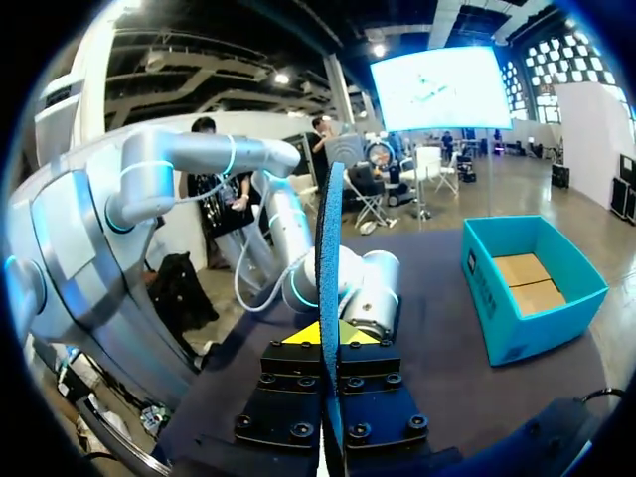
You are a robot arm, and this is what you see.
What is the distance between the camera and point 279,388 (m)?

Approximately 0.065 m.

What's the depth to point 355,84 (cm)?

Approximately 492.4 cm.

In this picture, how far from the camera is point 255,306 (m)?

Approximately 0.600 m.

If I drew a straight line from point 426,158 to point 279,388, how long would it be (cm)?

Approximately 281.7 cm.

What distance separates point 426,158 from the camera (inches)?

Approximately 91.4 in.

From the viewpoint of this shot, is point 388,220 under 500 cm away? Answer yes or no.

Yes.

